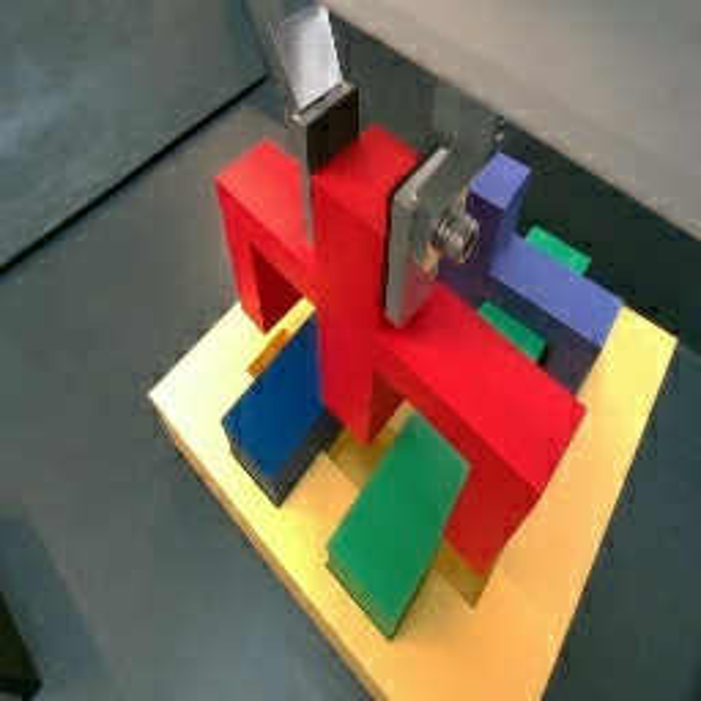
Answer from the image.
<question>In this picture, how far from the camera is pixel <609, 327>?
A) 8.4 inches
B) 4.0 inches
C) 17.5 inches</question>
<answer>A)</answer>
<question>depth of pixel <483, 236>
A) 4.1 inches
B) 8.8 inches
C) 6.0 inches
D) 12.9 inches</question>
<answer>B)</answer>
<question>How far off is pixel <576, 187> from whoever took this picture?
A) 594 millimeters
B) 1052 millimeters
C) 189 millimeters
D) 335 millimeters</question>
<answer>D)</answer>
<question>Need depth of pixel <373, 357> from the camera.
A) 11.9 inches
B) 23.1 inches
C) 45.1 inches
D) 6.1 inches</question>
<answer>D)</answer>
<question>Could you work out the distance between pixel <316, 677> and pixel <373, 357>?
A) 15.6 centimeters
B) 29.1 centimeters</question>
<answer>A)</answer>
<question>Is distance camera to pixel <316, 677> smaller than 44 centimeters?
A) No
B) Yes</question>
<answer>B)</answer>
